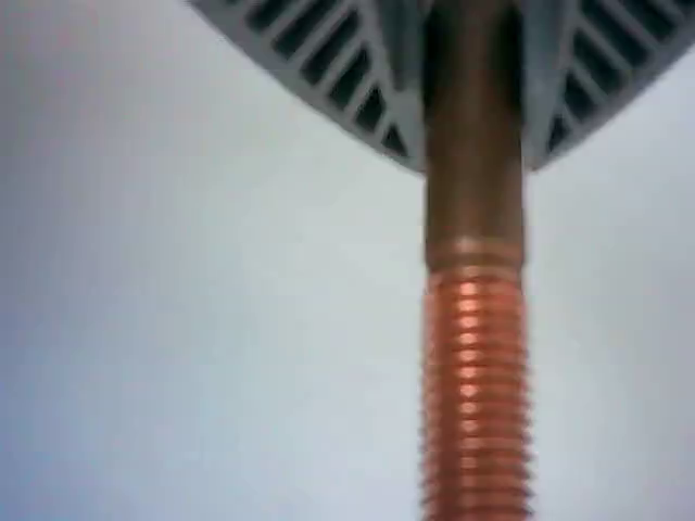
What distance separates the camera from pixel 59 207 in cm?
26.8

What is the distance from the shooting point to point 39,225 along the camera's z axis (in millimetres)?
273

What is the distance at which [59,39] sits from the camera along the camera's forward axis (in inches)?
9.23

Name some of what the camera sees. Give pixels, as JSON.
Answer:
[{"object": "copper bolt", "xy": [474, 358]}]

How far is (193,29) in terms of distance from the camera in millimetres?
223
